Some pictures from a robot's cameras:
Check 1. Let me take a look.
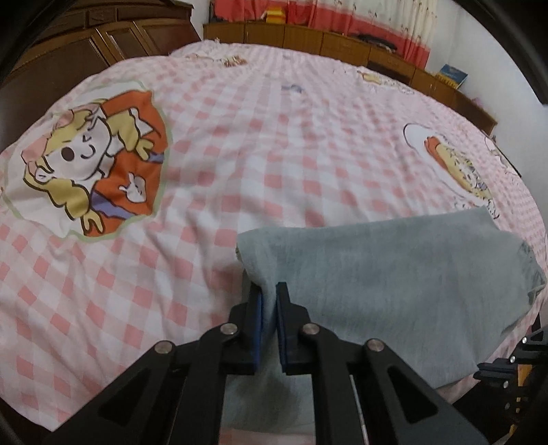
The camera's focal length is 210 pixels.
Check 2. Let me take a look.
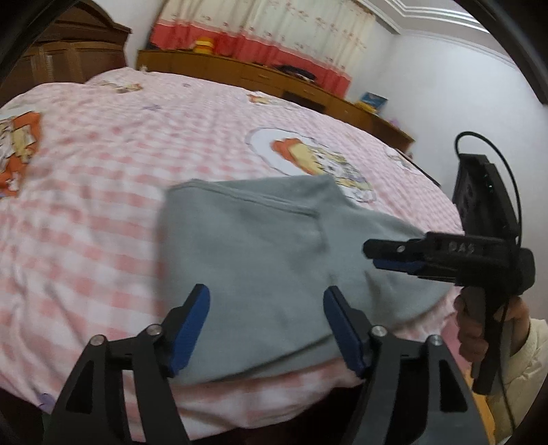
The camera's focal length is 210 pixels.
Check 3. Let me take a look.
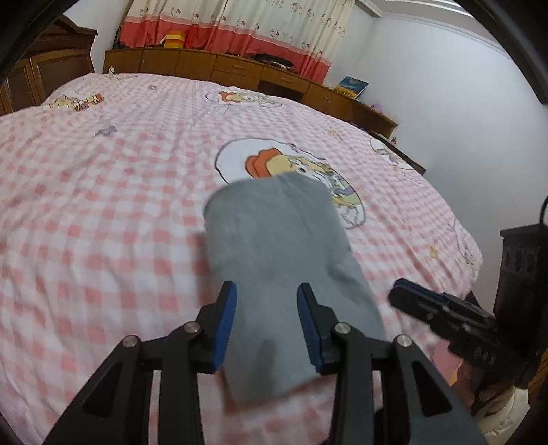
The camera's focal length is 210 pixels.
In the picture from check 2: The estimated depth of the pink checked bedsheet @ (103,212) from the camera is 6.6 inches.
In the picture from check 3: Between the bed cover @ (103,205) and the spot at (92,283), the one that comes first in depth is the spot at (92,283).
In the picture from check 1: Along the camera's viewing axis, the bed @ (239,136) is 8.9 inches out.
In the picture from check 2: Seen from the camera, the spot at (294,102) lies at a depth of 83.8 inches.
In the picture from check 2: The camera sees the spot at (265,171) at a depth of 12.9 inches.
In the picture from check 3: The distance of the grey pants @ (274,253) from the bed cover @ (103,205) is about 8.4 inches.
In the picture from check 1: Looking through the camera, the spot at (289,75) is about 17.5 inches away.
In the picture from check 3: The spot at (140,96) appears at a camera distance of 20.6 inches.
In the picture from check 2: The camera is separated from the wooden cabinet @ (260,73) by 71.2 inches.
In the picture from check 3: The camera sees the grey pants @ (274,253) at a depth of 7.3 inches.
